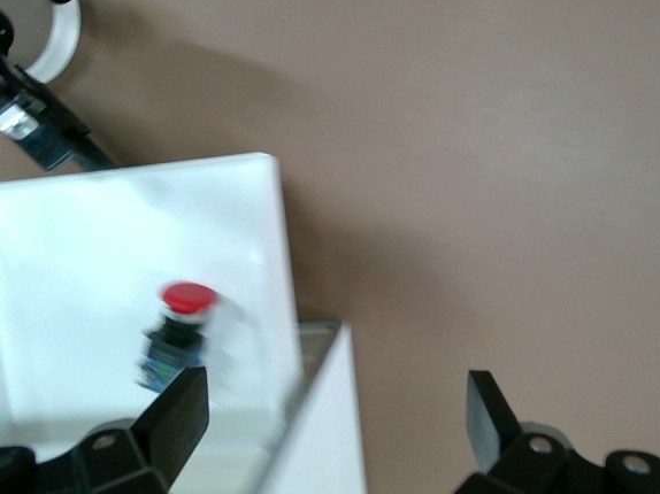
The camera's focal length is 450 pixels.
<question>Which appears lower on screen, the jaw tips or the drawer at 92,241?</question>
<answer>The jaw tips.</answer>
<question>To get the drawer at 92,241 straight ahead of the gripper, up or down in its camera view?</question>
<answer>Up.</answer>
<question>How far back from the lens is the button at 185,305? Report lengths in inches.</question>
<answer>12.5 inches.</answer>
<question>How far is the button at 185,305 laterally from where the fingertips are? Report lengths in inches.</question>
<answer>4.7 inches to the left.</answer>
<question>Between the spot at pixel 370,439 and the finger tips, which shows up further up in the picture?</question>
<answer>The finger tips.</answer>
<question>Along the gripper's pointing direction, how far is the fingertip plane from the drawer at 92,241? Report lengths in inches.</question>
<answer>7.6 inches.</answer>
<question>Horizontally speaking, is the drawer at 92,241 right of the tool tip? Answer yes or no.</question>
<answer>No.</answer>
